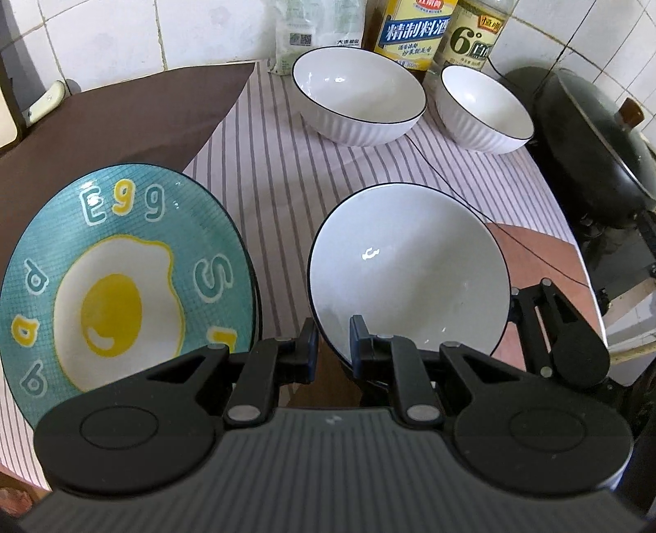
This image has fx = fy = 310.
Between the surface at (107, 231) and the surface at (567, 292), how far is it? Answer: approx 0.43 meters
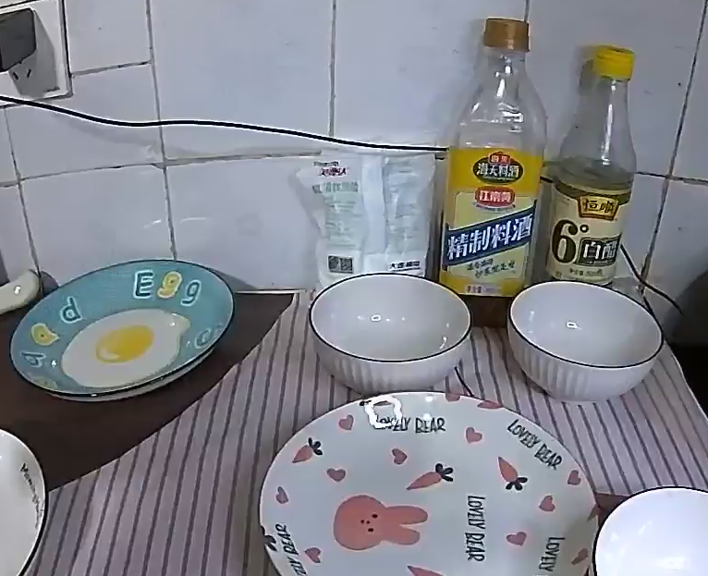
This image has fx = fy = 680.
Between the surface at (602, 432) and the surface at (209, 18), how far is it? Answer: approx 0.46 meters
